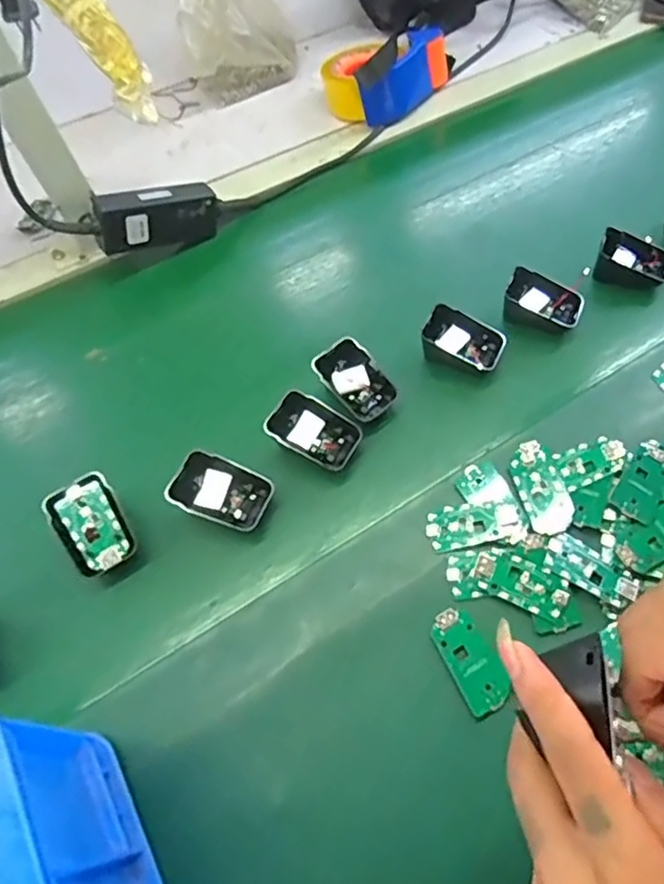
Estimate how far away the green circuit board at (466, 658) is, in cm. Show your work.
Endpoints: (444, 610), (498, 711)
Real size ≈ 7.4 cm
Size in the image = √((498 - 444)² + (711 - 610)²) = 115 px
Focal length ≈ 620 px
Distance from the camera = focal length · real size / size in the image = 620 · 7.4 / 115 = 39.9 cm
